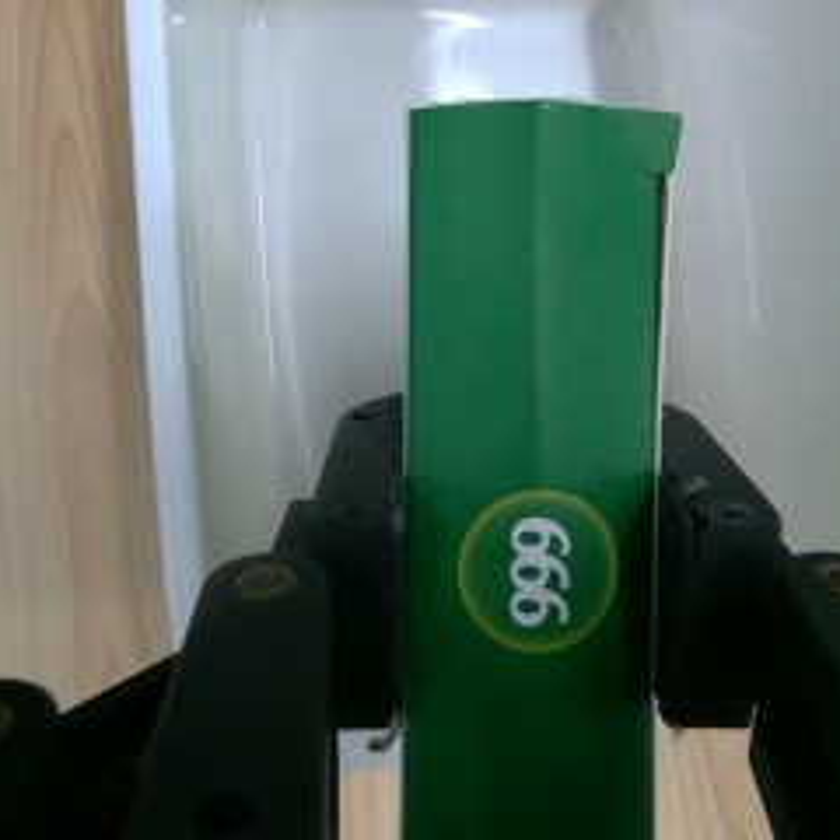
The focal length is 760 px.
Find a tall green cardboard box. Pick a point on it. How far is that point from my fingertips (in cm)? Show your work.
Where the fingertips would meet: at (510, 463), depth ≈ 11.2 cm
Tall green cardboard box: at (537, 173), depth ≈ 8.0 cm
Ahead = object depth - fingertip depth = 8.0 - 11.2 = -3.2 cm
Right of the fingertips ≈ 0.0 cm
Down from the fingertips ≈ -3.2 cm
Distance = sqrt(ahead^2 + right^2 + down^2) = sqrt((-3.2)^2 + 0.0^2 + (-3.2)^2) = 4.5 cm
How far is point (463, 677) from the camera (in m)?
0.083
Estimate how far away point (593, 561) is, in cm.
8.2
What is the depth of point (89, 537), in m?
0.260
